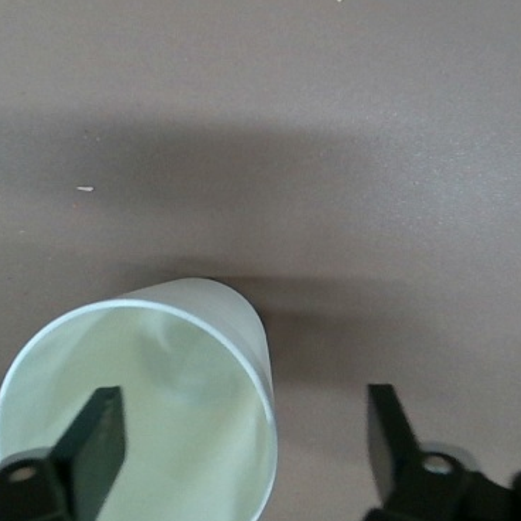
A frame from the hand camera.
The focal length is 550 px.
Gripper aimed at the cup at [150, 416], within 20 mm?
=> No.
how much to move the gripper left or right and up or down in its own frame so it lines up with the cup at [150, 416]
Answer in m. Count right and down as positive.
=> [-0.038, 0.025]
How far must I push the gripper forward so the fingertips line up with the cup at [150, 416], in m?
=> 0.039
